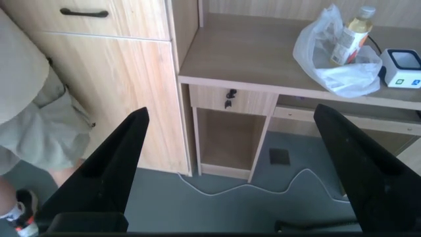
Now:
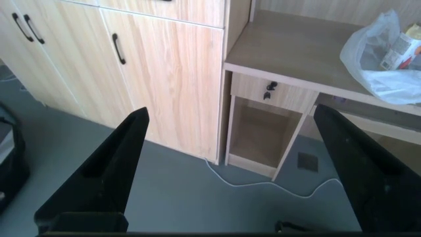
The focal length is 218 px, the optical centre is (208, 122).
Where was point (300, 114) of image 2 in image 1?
[265, 117]
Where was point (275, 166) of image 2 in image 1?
[249, 168]
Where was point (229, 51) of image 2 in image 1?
[182, 61]
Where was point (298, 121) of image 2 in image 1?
[263, 123]
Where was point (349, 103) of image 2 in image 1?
[308, 99]
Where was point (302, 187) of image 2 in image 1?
[278, 183]
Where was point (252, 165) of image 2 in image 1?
[226, 171]
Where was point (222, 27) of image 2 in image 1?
[169, 40]
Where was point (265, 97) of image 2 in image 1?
[226, 106]
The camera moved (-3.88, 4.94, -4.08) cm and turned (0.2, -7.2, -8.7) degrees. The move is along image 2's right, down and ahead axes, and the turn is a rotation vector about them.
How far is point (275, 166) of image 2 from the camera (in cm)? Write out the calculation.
In image 1: (249, 168)
Lens distortion: small
With the camera's turn undone = (249, 168) rotated by (-0.2, 7.2, 8.7) degrees = (270, 178)
Disparity in y = 178 - 166 = 12 px
Pixels from centre = 178 - 122 = 56 px
Depth = (focal length × move down - pixels from centre × move ahead) / disparity = (218 × 4.94 - 56 × (-4.08)) / 12 = (1076.92 - (-228.48)) / 12 = 1305.4 / 12 = 108.8 cm
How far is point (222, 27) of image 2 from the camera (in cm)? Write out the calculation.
In image 1: (169, 40)
Lens distortion: small
With the camera's turn undone = (169, 40) rotated by (-0.2, 7.2, 8.7) degrees = (209, 39)
Disparity in x = 209 - 222 = -13 px
Pixels from centre = 209 - 208 = 1 px
Depth = (focal length × move right - pixels from centre × move ahead) / disparity = (218 × (-3.88) - 1 × (-4.08)) / (-13) = (-845.84 - (-4.08)) / (-13) = -841.76 / (-13) = 64.8 cm
